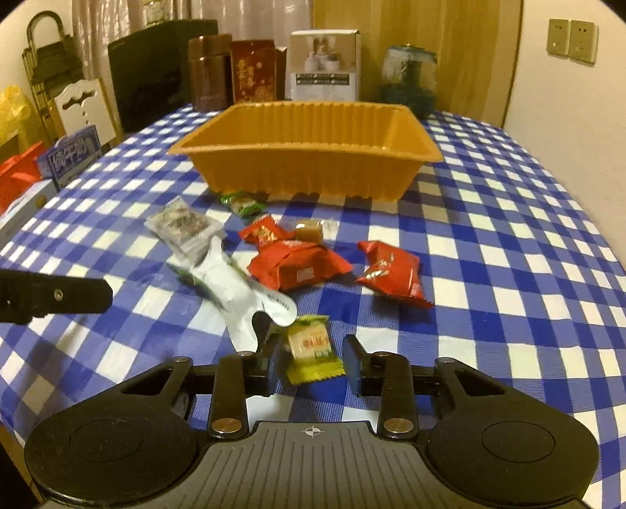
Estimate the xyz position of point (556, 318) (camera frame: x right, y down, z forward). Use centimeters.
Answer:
(20.6, 4.1, 18.1)

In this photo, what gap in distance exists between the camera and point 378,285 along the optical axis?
177 mm

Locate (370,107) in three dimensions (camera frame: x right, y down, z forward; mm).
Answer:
(85, -239, 378)

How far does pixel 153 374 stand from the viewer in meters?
0.076

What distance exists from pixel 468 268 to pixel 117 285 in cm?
30.0

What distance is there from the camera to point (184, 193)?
31.8cm

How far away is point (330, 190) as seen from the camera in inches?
11.73

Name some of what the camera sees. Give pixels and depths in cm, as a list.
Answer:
- caramel cube [309,231]: 22.9 cm
- orange tray [313,118]: 39.8 cm
- white box [325,65]: 47.8 cm
- small yellow-green candy [313,347]: 16.2 cm
- brown canister [209,73]: 52.9 cm
- red box [254,71]: 53.2 cm

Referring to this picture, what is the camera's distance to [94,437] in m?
0.042

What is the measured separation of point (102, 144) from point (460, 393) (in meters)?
1.703

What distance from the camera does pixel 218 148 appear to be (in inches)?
9.99

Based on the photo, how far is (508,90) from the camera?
518 mm

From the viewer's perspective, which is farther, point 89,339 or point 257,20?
point 257,20

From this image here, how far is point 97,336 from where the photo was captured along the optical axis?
0.566 feet

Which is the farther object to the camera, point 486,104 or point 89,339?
point 486,104

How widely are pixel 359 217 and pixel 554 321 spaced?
205 mm

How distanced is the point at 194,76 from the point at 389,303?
67.1cm

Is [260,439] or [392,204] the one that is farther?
[392,204]
